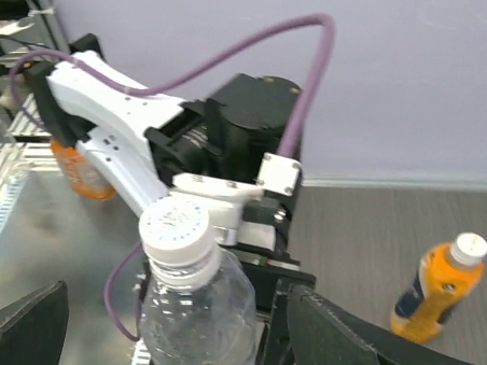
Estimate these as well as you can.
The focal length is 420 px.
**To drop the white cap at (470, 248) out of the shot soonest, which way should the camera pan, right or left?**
Left.

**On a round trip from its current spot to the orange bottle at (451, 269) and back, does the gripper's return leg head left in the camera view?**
Yes.

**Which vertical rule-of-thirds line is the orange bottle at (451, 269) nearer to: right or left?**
Right.

